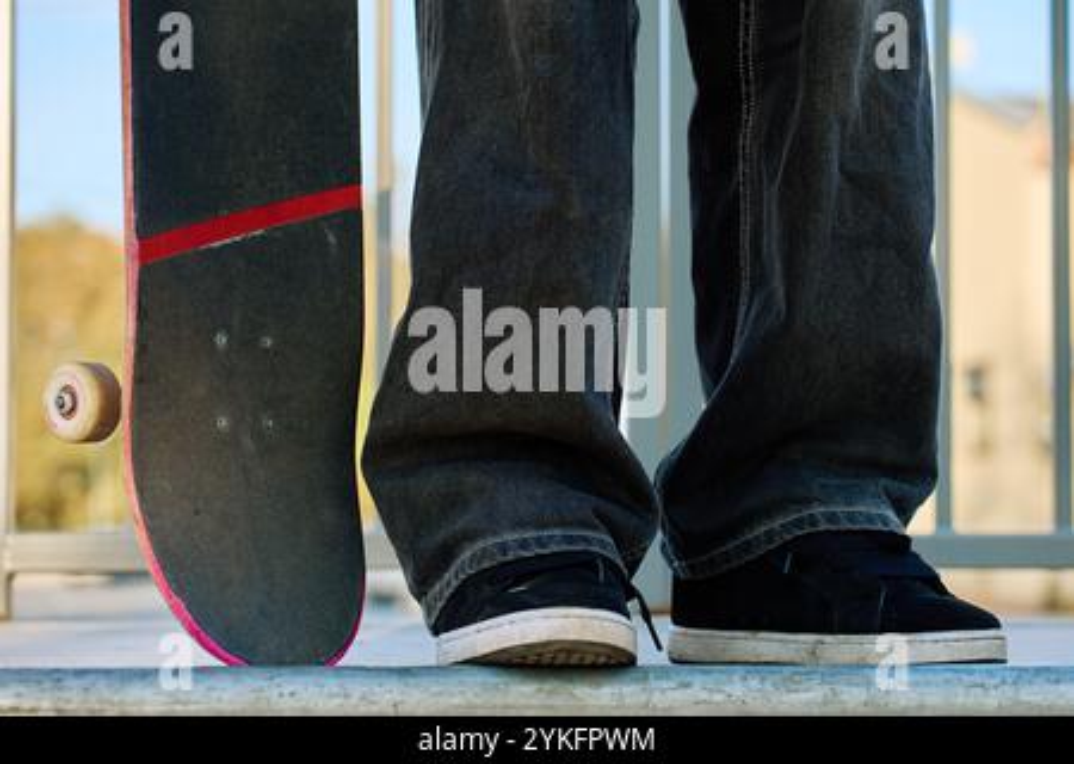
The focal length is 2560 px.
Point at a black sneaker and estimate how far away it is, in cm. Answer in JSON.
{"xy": [831, 610], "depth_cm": 210.8}
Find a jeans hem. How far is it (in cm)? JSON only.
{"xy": [779, 538], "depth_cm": 218.4}
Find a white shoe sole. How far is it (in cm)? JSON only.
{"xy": [836, 648], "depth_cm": 209.8}
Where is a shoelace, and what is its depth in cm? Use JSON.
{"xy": [645, 614], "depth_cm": 209.4}
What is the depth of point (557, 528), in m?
2.019
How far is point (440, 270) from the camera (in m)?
2.054
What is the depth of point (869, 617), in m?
2.083
